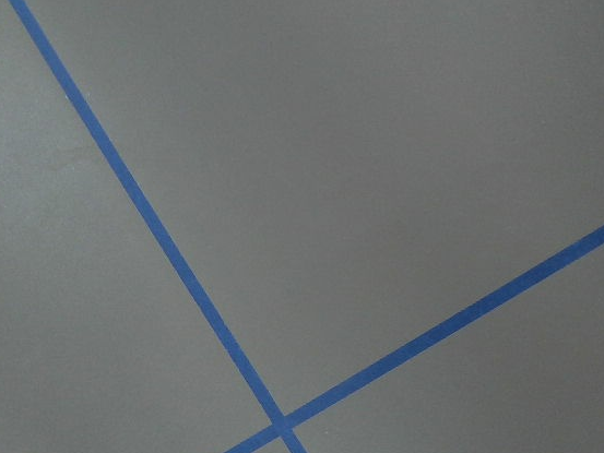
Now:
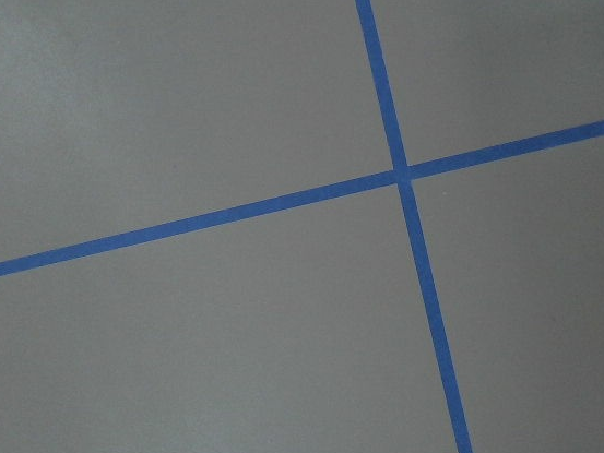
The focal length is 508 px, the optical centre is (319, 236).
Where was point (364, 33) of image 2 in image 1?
[200, 307]
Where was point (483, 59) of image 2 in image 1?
[316, 296]
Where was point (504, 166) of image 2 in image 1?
[372, 390]
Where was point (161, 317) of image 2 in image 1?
out of view
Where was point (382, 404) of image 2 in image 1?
out of view
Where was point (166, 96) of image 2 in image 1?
[50, 418]
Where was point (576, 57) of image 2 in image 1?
[401, 266]
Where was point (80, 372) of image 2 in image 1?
out of view
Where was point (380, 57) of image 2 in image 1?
[223, 324]
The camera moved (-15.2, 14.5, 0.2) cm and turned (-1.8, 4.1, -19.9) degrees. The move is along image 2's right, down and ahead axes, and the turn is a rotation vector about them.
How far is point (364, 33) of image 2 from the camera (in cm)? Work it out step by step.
Match in image 1: (200, 307)
Lens distortion: small
Corrected for the turn = (200, 307) rotated by (1.8, -4.1, 19.9) degrees = (147, 241)
Parallax in x = 147 - 364 = -217 px
Pixels from centre = 147 - 319 = -172 px
Depth = (focal length · move right - pixels from centre · move ahead) / parallax = (508 · (-15.2) - (-172) · 0.2) / (-217) = (-7721.6 - (-34.4)) / (-217) = -7687.2 / (-217) = 35.4 cm
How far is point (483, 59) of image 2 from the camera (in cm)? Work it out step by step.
Match in image 1: (316, 296)
Lens distortion: small
Corrected for the turn = (316, 296) rotated by (1.8, -4.1, 19.9) degrees = (263, 270)
Parallax in x = 263 - 483 = -220 px
Pixels from centre = 263 - 319 = -56 px
Depth = (focal length · move right - pixels from centre · move ahead) / parallax = (508 · (-15.2) - (-56) · 0.2) / (-220) = (-7721.6 - (-11.2)) / (-220) = -7710.4 / (-220) = 35.0 cm
